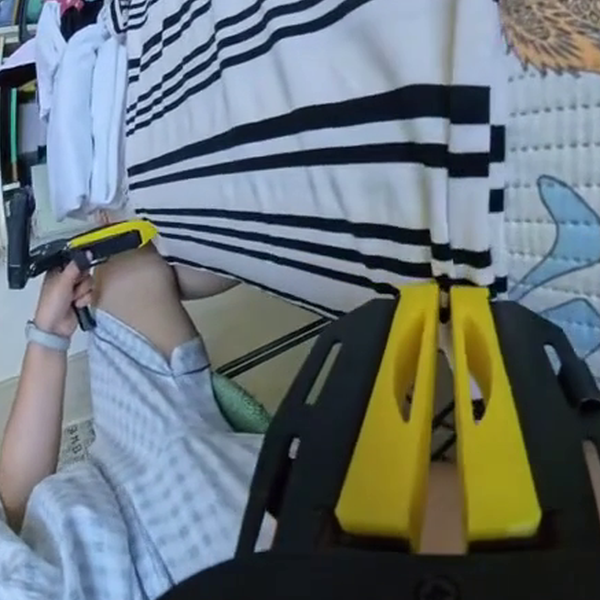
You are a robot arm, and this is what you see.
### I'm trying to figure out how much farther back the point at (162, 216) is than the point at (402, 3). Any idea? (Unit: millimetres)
282 millimetres farther.

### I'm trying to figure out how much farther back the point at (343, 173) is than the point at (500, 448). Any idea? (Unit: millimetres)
96 millimetres farther.

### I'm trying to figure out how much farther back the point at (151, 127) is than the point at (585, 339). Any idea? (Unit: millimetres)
266 millimetres farther.

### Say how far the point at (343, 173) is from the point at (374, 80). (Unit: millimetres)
approx 41 millimetres

